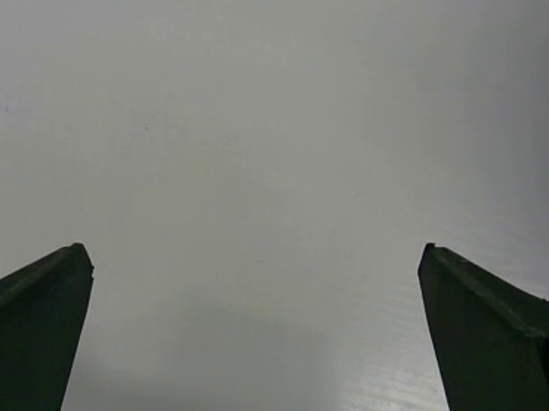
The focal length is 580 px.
How far does point [503, 352] lie from the point of view of this shot? Answer in a sentence. Answer: The estimated depth of point [503, 352] from the camera is 9.7 centimetres.
depth of point [372, 170]
Answer in a sentence. Answer: Seen from the camera, point [372, 170] lies at a depth of 28.2 centimetres.
Say the depth of point [542, 336]. Tell me briefly. Answer: From the lens, point [542, 336] is about 8.6 centimetres away.
is the camera less than 20 centimetres away from point [185, 201]
Write 1 for yes and 0 for no. Answer: 0
I'd like the distance from the camera to point [58, 260]. Tell me briefly. Answer: The image puts point [58, 260] at a depth of 13.3 centimetres.
camera-to-point [130, 105] minus camera-to-point [422, 365]? Answer in a sentence. Answer: Behind point [422, 365], at a greater camera distance, sits point [130, 105], by 5.1 centimetres.
